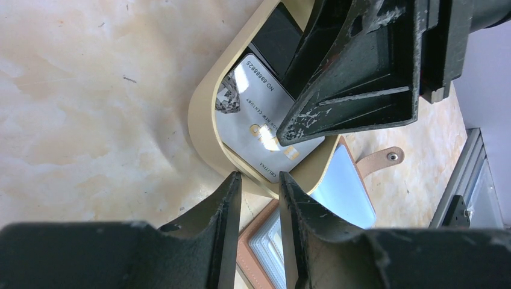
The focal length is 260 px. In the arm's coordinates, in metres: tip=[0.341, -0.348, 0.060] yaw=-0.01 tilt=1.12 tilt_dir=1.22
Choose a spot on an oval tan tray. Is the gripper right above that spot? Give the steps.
Oval tan tray: pixel (217, 155)
Spot straight below the gripper: (256, 178)
Offset right in the picture: about -0.022 m
Offset up in the picture: about 0.013 m
Picture right, in the arm's axes = (cos(yaw), sin(yaw)) = (cos(-0.01), sin(-0.01)) = (1.000, -0.010)
Picture up, in the arm's axes = (-sin(yaw), cos(yaw)) = (0.010, 1.000)
Move = offset right * picture right + offset up * picture up = -0.022 * (1.000, -0.010) + 0.013 * (0.010, 1.000) = (-0.022, 0.013) m
Target = tip + move = (0.341, -0.348) + (-0.022, 0.013) = (0.319, -0.335) m
Distance to move = sqrt((-0.022)^2 + 0.013^2) = 0.026 m
Lined up (within 0.02 m)? 0.026 >= 0.02, so no
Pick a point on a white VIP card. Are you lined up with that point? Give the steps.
White VIP card: pixel (254, 102)
Spot straight below the gripper: (256, 178)
Offset right in the picture: about 0.005 m
Offset up in the picture: about 0.050 m
Picture right, in the arm's axes = (cos(yaw), sin(yaw)) = (cos(-0.01), sin(-0.01)) = (1.000, -0.010)
Picture up, in the arm's axes = (-sin(yaw), cos(yaw)) = (0.010, 1.000)
Move = offset right * picture right + offset up * picture up = 0.005 * (1.000, -0.010) + 0.050 * (0.010, 1.000) = (0.005, 0.050) m
Target = tip + move = (0.341, -0.348) + (0.005, 0.050) = (0.346, -0.298) m
Distance to move = sqrt(0.005^2 + 0.050^2) = 0.050 m
Lined up (within 0.02 m)? 0.050 >= 0.02, so no
